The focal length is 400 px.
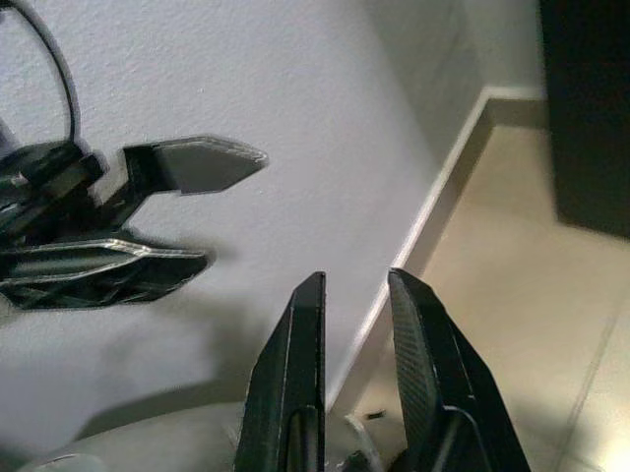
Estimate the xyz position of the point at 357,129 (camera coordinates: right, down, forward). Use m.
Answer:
(0.067, -0.158, 0.621)

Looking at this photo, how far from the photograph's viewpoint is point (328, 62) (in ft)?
1.774

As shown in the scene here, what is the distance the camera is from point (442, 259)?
0.807 meters

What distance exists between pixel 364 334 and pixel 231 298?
13.02 inches

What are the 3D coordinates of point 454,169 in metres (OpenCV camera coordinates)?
(0.296, -0.130, 0.843)

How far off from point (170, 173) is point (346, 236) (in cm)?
49.7

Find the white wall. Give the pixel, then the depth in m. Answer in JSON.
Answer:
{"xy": [294, 147], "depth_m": 0.538}

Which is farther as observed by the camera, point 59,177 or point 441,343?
point 59,177

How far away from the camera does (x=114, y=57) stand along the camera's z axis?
0.361 m

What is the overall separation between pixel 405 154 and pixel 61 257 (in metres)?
0.664

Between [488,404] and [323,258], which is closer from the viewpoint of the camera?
[488,404]

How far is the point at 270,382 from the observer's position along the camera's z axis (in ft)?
0.242

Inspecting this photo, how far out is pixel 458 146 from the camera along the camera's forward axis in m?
0.841

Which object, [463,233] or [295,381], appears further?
[463,233]

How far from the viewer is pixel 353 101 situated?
1.958 feet

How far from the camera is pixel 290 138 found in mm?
528

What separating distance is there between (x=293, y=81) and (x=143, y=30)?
7.50 inches

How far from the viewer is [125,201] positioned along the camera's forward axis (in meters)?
0.196
